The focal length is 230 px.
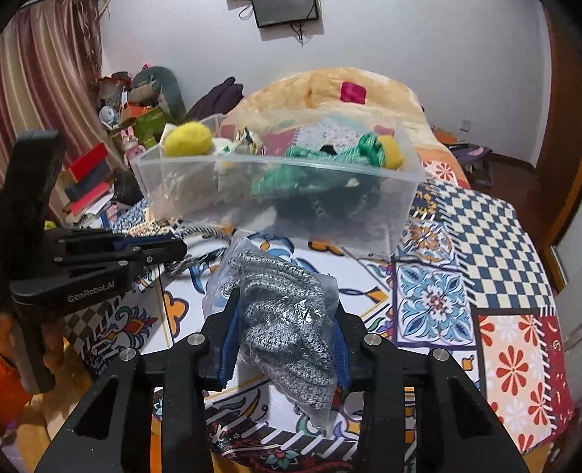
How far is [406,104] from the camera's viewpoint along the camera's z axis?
64.0 cm

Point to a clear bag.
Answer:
(285, 321)

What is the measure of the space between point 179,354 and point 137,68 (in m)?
2.316

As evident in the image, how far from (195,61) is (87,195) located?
126.2cm

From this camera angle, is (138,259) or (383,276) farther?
(383,276)

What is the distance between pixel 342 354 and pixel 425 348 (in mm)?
76

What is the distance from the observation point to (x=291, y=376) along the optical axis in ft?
0.303

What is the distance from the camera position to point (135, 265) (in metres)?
0.133

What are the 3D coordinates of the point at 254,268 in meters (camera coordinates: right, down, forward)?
(-0.019, 0.017, 0.122)

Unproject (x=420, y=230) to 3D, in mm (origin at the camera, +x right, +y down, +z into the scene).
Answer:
(123, -6, 196)

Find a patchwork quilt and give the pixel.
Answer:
(496, 291)

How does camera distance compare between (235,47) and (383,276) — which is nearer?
(383,276)

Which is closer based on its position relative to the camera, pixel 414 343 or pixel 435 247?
pixel 414 343

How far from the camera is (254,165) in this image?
155 mm

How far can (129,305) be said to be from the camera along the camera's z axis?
0.150 meters

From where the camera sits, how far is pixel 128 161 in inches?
38.15

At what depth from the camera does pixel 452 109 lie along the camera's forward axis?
1.185 m

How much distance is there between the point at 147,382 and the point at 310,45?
5.539 feet

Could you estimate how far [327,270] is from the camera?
170 mm
